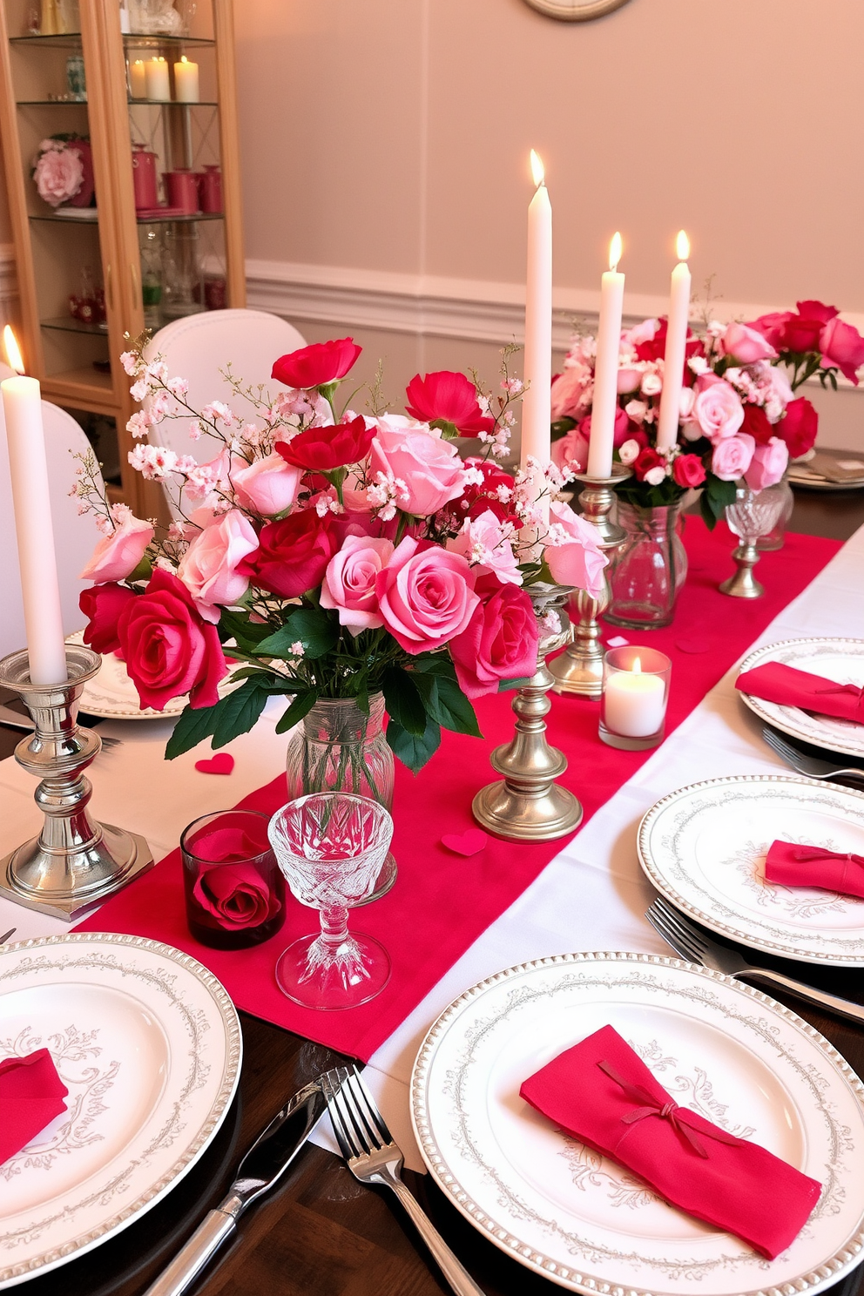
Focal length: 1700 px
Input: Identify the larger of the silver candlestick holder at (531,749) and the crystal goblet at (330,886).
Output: the silver candlestick holder
